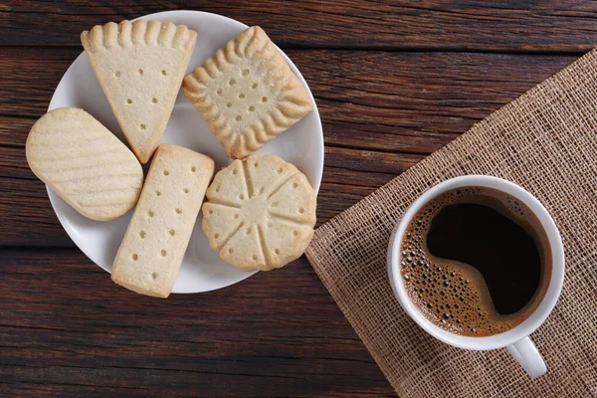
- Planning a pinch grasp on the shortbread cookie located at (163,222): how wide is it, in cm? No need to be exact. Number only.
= 3
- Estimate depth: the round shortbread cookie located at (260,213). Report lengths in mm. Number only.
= 436
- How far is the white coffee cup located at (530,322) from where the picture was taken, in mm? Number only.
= 412
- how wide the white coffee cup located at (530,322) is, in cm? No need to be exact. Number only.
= 7
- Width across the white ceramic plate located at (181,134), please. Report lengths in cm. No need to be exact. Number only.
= 13
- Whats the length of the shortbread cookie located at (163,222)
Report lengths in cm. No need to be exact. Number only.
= 7
